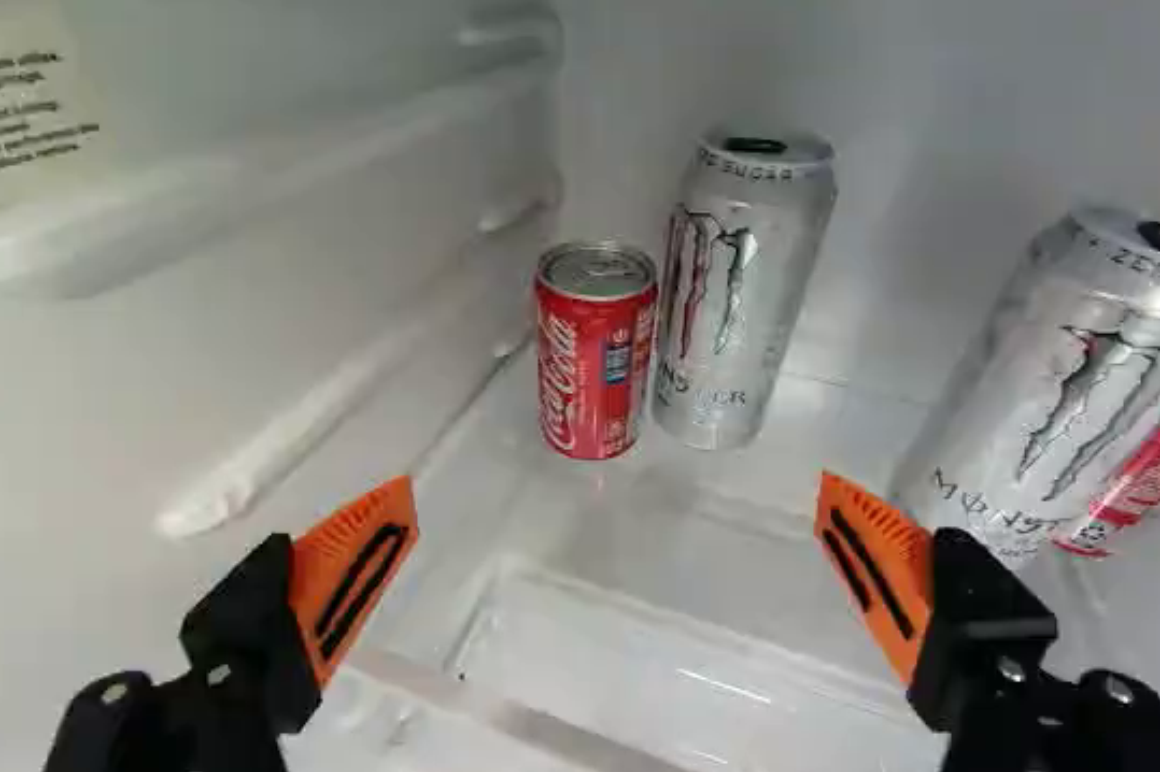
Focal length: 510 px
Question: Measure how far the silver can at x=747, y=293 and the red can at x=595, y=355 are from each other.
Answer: 70 mm.

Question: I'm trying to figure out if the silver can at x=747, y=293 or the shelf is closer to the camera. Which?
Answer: The silver can.

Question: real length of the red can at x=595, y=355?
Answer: 106 mm.

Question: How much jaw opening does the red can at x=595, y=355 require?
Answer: 52 mm.

